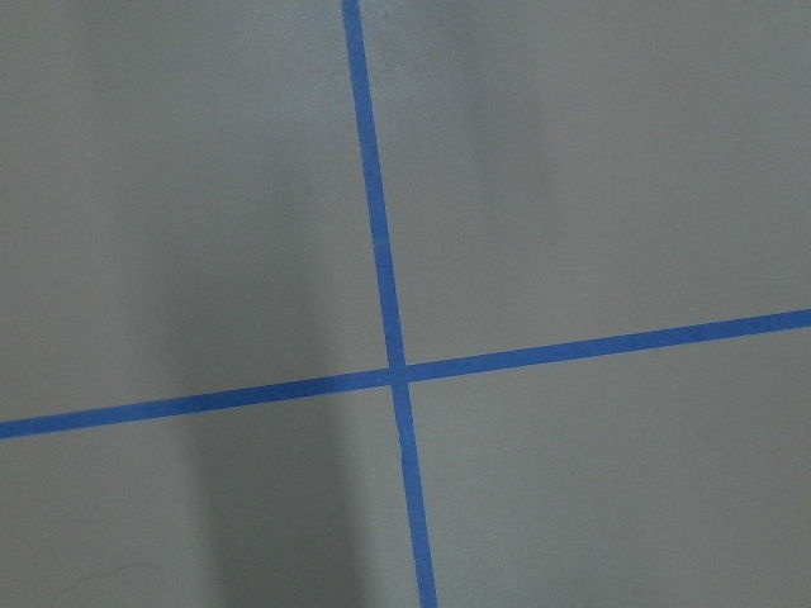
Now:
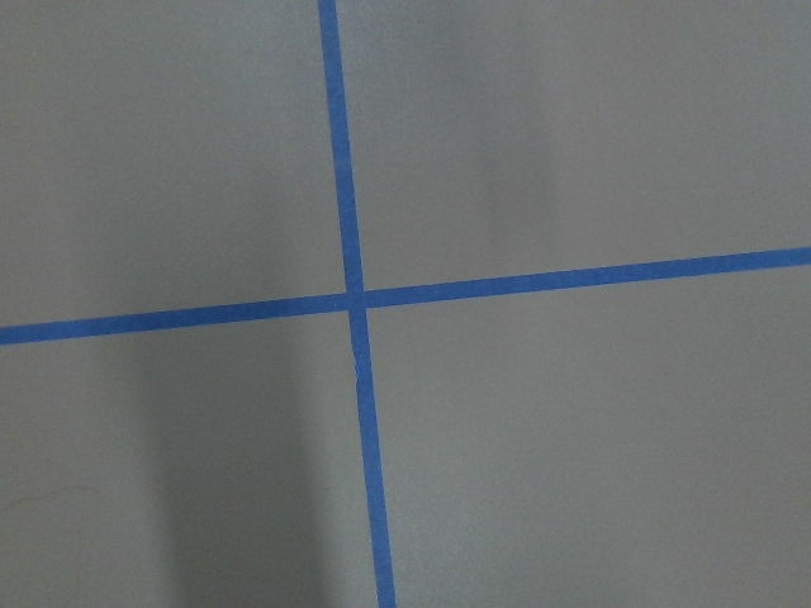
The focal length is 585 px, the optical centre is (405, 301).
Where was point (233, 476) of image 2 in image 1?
[287, 548]
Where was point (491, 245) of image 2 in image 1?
[527, 316]
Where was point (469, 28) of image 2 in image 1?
[498, 108]
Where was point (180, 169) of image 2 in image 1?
[226, 255]
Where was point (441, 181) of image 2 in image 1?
[477, 257]
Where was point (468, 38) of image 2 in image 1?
[497, 117]
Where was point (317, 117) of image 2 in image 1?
[355, 200]
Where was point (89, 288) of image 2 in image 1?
[144, 372]
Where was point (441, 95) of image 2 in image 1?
[473, 174]
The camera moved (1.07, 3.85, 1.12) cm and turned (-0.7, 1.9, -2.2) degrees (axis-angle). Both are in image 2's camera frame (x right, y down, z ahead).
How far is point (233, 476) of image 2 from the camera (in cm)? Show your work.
Match in image 1: (287, 548)
Lens distortion: small
Corrected for the turn = (287, 548) rotated by (0.7, -1.9, 2.2) degrees = (258, 536)
Parallax in y = 536 - 476 = 60 px
Pixels from centre = 536 - 301 = 235 px
Depth = (focal length · move down - pixels from centre · move ahead) / parallax = (585 · 3.85 - 235 · 1.12) / 60 = (2252.25 - 263.2) / 60 = 1989.05 / 60 = 33.2 cm
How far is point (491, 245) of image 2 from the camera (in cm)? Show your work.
Match in image 1: (527, 316)
Lens distortion: small
Corrected for the turn = (527, 316) rotated by (0.7, -1.9, 2.2) degrees = (506, 313)
Parallax in y = 313 - 245 = 68 px
Pixels from centre = 313 - 301 = 12 px
Depth = (focal length · move down - pixels from centre · move ahead) / parallax = (585 · 3.85 - 12 · 1.12) / 68 = (2252.25 - 13.44) / 68 = 2238.81 / 68 = 32.9 cm
